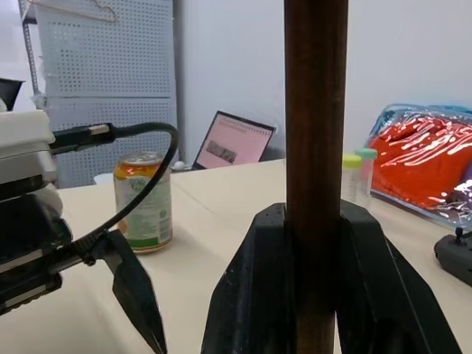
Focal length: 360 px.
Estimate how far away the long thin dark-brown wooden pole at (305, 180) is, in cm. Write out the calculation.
True size: about 1.2 cm
Opposite edges: (286, 180), (340, 180)
Size in pixels = 340 - 286 = 54 px
Depth = focal length * true size / size in pixels = 360 * 1.2 / 54 = 8.0 cm
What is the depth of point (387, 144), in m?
0.713
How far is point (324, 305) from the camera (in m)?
0.084
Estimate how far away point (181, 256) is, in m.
0.429
